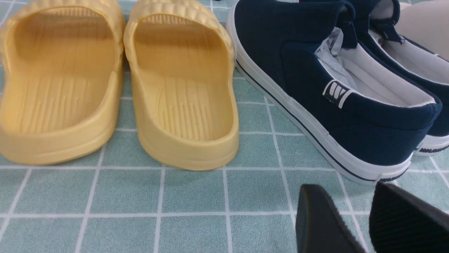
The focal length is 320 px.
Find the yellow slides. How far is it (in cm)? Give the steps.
Position in the image: (182, 87)
Endpoints: (132, 88), (232, 81)
Size in the image = sqrt((232 - 132)^2 + (88 - 81)^2) = 100 px
True size ≈ 8.8 cm
Distance from the camera = focal length * true size / size in the image = 320 * 8.8 / 100 = 28.2 cm
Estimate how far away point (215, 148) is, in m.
0.227
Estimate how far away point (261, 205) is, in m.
0.230
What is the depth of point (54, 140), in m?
0.214
